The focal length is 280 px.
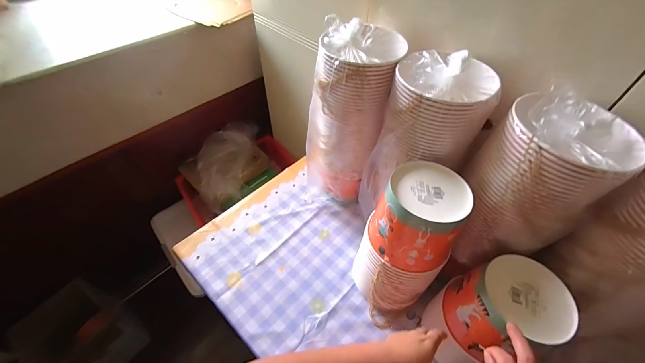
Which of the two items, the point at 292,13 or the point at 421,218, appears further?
the point at 292,13

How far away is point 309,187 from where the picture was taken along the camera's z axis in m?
0.82

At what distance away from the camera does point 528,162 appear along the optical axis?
0.39m

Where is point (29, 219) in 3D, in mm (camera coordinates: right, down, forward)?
(-874, 115, 844)

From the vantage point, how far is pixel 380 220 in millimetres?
492

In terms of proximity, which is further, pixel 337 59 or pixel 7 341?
pixel 7 341

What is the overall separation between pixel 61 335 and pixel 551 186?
5.360 ft

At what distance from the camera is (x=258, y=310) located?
636 mm

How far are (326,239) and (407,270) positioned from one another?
29.7 centimetres

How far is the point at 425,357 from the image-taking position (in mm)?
403

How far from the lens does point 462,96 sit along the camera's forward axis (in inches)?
17.26

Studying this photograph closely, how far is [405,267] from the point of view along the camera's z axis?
492 millimetres

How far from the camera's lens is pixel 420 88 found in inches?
17.29

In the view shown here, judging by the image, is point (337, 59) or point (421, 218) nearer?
point (421, 218)

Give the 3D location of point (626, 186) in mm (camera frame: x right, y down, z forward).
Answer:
(405, 7, 377)

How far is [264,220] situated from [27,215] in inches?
27.94

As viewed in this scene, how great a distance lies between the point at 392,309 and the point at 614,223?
41.9cm

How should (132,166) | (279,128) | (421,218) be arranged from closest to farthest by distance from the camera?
(421,218)
(132,166)
(279,128)

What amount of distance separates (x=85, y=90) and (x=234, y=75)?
1.653ft

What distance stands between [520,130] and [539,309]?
0.28 m

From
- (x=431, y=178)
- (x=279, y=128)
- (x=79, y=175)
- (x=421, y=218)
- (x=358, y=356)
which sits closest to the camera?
(x=358, y=356)

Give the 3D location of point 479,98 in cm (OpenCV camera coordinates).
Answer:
(24.0, -12.7, 43.4)

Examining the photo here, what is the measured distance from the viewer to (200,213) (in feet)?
4.14
